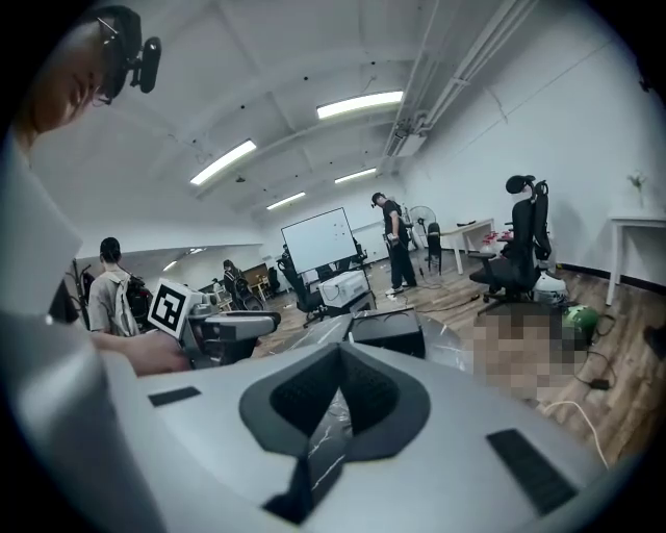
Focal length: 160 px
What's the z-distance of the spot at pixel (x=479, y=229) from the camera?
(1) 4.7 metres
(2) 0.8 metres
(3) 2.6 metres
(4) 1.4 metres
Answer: 3
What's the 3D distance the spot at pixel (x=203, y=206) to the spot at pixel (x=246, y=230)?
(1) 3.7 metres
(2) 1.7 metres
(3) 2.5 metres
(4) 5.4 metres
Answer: 2
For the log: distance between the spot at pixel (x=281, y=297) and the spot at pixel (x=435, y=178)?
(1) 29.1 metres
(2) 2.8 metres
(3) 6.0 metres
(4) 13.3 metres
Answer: 3
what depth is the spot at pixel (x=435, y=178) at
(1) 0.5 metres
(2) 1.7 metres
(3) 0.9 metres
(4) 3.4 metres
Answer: 4
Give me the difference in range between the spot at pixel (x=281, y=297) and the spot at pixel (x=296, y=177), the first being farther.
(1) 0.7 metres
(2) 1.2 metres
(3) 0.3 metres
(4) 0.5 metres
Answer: 2
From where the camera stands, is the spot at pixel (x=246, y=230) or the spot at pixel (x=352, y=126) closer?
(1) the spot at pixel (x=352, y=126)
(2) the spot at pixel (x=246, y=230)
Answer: 1
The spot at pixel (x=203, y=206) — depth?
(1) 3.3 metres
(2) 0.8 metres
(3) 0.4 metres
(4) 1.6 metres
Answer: 1
